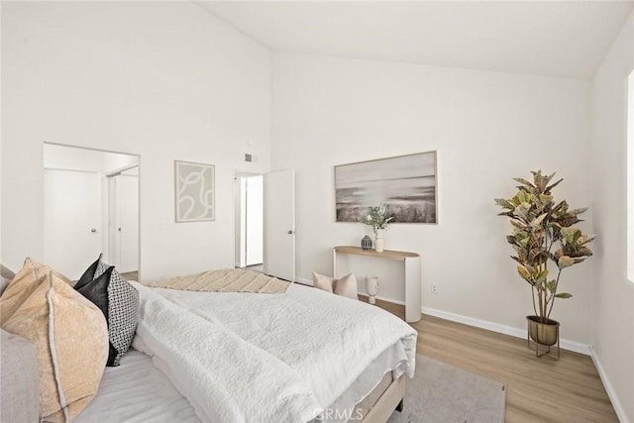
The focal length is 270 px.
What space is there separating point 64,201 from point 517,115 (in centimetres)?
639

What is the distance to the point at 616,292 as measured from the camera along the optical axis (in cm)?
177

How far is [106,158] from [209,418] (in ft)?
17.9

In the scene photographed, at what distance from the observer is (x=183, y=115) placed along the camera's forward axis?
12.5 ft

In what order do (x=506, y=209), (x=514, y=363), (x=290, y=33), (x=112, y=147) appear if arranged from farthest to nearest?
1. (x=290, y=33)
2. (x=112, y=147)
3. (x=506, y=209)
4. (x=514, y=363)

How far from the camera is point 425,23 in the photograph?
7.77ft

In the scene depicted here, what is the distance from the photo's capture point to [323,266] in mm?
4309

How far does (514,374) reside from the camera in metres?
2.05

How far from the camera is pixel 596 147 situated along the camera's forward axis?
2.17 meters

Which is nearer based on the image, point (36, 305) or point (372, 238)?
point (36, 305)

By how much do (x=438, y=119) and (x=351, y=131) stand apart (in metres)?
1.22

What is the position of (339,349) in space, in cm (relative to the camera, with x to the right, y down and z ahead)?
(10, 61, 119)

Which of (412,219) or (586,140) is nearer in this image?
(586,140)

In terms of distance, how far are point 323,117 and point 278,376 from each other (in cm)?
392

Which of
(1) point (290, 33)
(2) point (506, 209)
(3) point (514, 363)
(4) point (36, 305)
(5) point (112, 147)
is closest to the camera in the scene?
(4) point (36, 305)

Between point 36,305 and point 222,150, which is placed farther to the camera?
point 222,150

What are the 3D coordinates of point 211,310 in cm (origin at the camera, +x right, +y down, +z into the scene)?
(-63, 59, 159)

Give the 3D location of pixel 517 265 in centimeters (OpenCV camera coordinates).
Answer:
(191, 52, 255)

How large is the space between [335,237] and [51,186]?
4551mm

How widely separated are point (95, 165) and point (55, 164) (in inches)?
20.1

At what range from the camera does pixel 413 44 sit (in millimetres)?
2793

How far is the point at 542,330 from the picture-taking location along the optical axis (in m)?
2.28

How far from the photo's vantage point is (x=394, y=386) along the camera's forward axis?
1.50m
